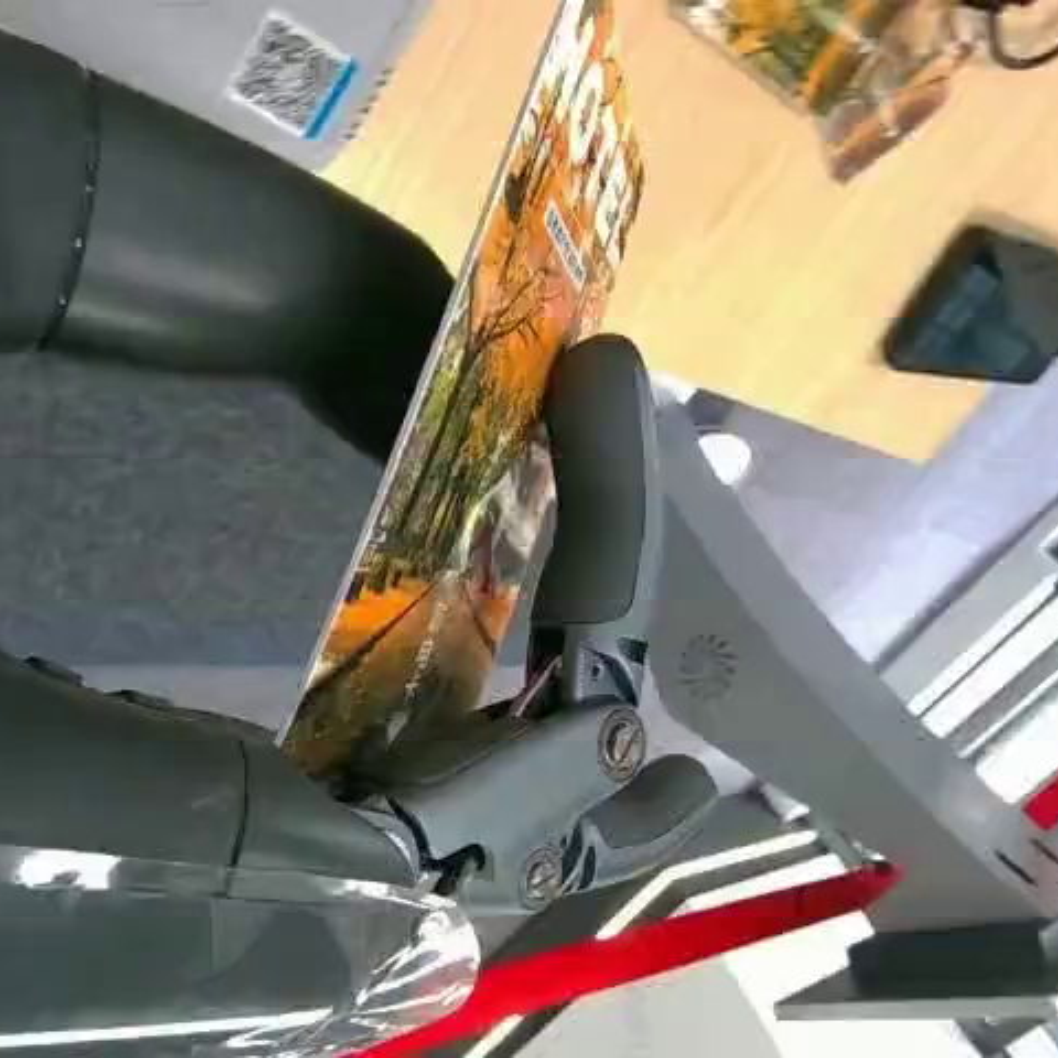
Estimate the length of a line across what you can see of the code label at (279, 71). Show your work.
True size ≈ 2.4 cm
Endpoints: (244, 51), (340, 105)
Size in pixels = √((340 - 244)² + (105 - 51)²) = 110 px
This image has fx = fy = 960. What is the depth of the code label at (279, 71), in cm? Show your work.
Distance from the camera = focal length × true size / size in pixels = 960 × 2.4 / 110 = 20.9 cm
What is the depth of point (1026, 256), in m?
0.468
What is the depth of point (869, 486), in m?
2.241
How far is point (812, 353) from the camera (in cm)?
44.8
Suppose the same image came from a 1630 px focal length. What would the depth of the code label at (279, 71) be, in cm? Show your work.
Distance from the camera = focal length × true size / size in pixels = 1630 × 2.4 / 110 = 35.6 cm
